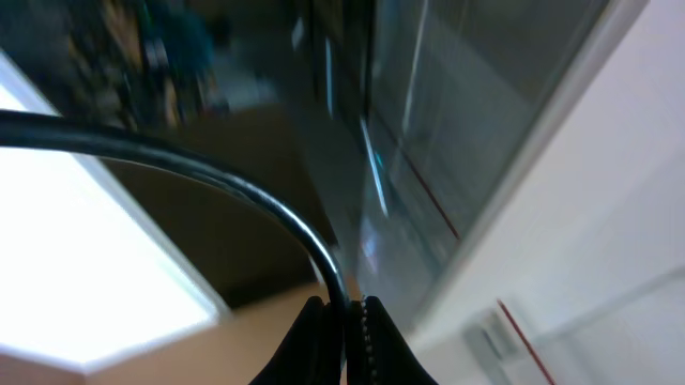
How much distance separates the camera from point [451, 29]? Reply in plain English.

The depth of point [451, 29] is 227.6 centimeters.

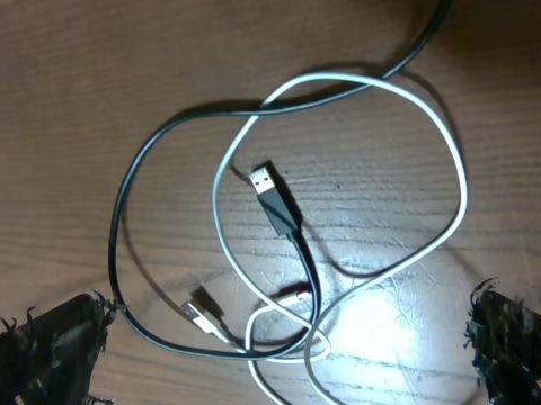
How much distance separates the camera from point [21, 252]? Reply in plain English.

The depth of point [21, 252] is 28.4 centimeters.

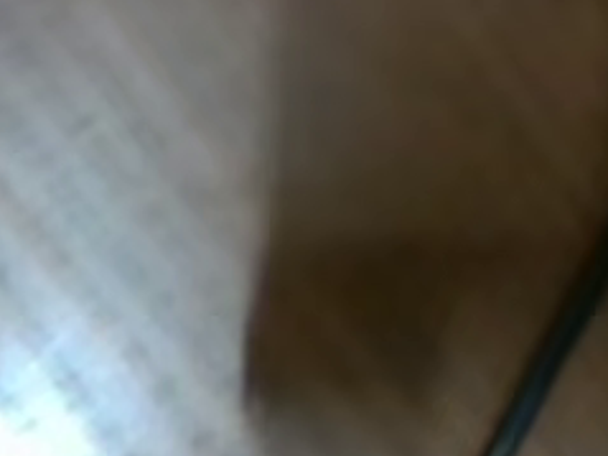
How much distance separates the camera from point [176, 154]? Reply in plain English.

The depth of point [176, 154] is 11.8 centimeters.

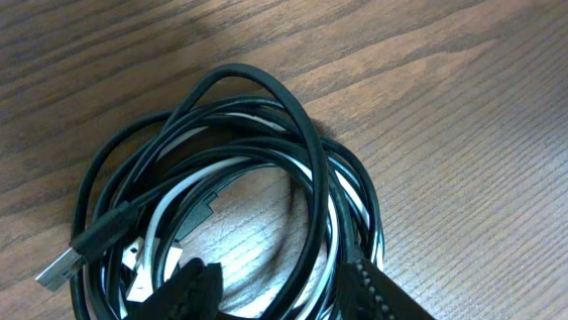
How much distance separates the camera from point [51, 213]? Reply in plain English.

The depth of point [51, 213] is 13.3 centimeters.

